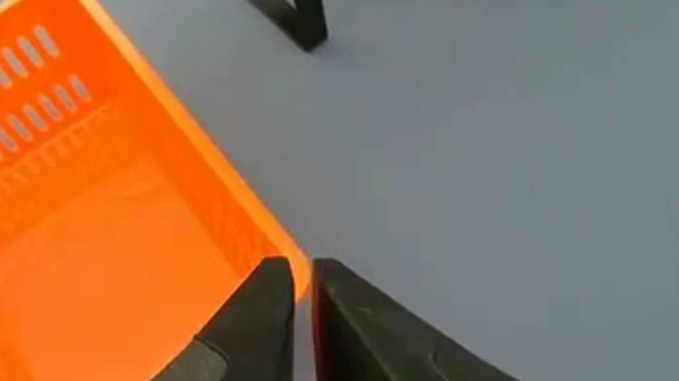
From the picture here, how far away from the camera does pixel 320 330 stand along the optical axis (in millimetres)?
95

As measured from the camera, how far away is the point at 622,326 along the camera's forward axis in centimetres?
19.5

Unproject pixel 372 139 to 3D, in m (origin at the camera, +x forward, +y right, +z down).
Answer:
(0.234, 0.011, -0.018)

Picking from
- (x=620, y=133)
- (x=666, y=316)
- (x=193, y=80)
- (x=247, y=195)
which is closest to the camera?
(x=247, y=195)

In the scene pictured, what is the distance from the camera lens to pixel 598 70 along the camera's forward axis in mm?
239

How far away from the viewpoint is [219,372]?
0.07m

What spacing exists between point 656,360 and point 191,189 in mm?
144

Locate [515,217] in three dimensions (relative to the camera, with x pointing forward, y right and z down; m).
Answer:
(0.215, 0.054, 0.008)

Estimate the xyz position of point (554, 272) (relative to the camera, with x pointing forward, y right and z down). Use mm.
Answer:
(205, 63, 25)

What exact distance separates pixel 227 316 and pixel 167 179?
156 mm

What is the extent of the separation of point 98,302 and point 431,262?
112mm

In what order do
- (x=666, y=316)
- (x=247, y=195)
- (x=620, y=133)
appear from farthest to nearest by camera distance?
1. (x=620, y=133)
2. (x=666, y=316)
3. (x=247, y=195)

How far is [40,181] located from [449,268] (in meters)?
0.15

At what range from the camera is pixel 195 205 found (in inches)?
8.58

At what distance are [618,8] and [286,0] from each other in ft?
0.41

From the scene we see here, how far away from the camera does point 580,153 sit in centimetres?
22.3

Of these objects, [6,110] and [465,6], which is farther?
[465,6]

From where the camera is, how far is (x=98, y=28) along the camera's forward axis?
0.22 m

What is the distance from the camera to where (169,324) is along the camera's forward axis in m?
0.20

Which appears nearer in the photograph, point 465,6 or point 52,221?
point 52,221

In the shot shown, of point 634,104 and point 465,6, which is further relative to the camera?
point 465,6

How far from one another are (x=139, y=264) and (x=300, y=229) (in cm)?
5.7

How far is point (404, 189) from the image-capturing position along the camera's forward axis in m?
0.22
